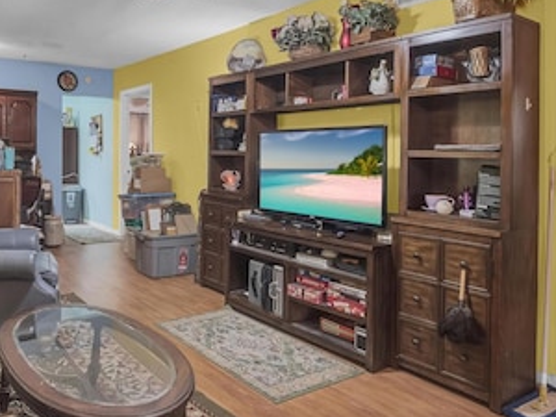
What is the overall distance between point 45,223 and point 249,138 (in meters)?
3.25

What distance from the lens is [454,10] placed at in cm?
277

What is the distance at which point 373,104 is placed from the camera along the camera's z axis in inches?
134

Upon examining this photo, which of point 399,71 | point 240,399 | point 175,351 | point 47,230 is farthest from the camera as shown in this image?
point 47,230

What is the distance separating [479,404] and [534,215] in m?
0.99

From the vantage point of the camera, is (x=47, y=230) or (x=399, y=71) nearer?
(x=399, y=71)

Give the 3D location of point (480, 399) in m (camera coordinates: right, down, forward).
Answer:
(0.94, 0.91, 2.76)

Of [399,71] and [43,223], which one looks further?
[43,223]

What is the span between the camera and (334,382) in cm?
286

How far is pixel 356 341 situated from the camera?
124 inches

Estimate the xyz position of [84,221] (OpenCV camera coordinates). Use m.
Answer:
(-3.22, 0.22, 7.62)

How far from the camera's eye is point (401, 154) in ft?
9.93

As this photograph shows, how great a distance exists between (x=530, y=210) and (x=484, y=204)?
224 mm

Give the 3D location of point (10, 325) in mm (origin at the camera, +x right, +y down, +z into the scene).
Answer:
(-1222, 537, 2079)

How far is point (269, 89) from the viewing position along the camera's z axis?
4.03 metres

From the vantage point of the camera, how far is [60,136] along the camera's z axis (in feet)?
20.3

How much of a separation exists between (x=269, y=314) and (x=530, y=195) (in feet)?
5.74

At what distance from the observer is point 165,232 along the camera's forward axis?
4753 mm

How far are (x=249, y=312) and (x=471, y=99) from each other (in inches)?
80.9

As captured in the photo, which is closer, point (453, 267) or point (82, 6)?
point (453, 267)

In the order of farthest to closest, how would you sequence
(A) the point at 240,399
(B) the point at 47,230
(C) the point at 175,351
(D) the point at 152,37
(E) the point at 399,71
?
1. (B) the point at 47,230
2. (D) the point at 152,37
3. (E) the point at 399,71
4. (A) the point at 240,399
5. (C) the point at 175,351

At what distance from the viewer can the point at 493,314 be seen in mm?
2677

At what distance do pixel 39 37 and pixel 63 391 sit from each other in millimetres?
4212
